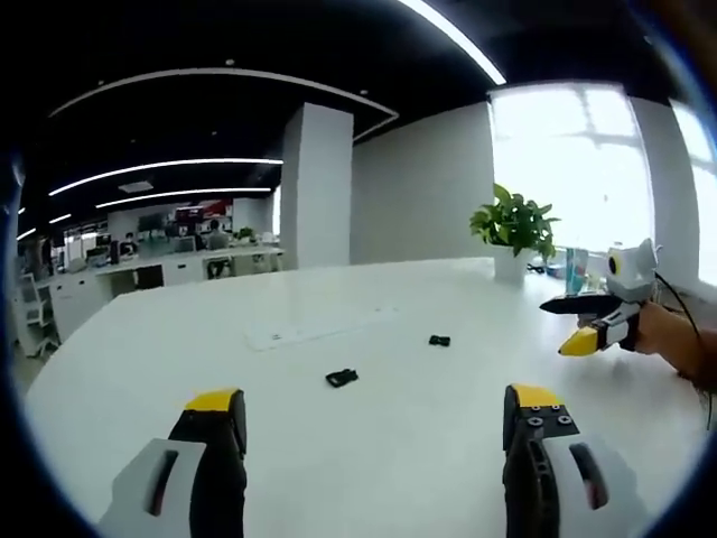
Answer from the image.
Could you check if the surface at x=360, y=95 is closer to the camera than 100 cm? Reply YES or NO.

NO

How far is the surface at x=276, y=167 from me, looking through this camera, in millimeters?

4565 mm

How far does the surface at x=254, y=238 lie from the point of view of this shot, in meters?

3.722 m

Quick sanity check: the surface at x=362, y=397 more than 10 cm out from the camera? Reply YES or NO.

YES

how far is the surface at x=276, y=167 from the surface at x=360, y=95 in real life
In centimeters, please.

302.0 cm

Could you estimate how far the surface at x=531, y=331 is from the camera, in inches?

13.2 in

